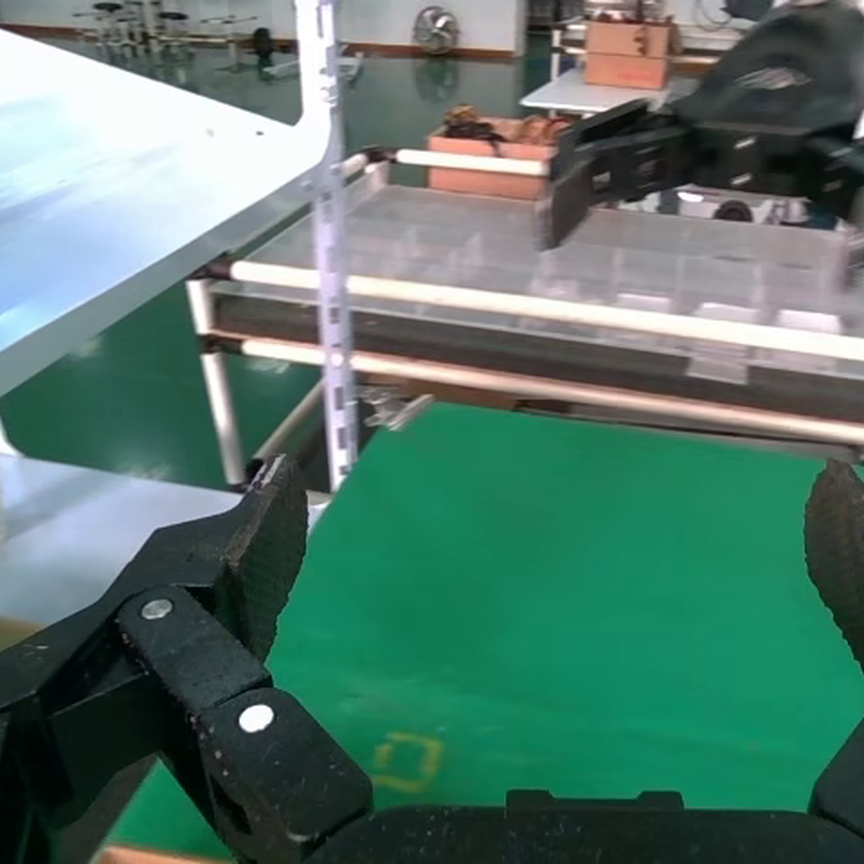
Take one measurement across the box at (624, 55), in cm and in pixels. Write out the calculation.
Physical span: about 45.2 cm
Edge pixels: (585, 54), (670, 57)
Apparent span = sqrt((670 - 585)^2 + (57 - 54)^2) = 85 px
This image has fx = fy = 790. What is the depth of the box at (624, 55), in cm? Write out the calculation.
Depth = focal length * physical span / apparent span = 790 * 45.2 / 85 = 420.1 cm
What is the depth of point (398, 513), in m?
0.705
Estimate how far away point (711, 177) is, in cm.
32.4
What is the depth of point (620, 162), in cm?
31.0
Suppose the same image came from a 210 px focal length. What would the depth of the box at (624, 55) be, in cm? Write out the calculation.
Depth = focal length * physical span / apparent span = 210 * 45.2 / 85 = 111.7 cm
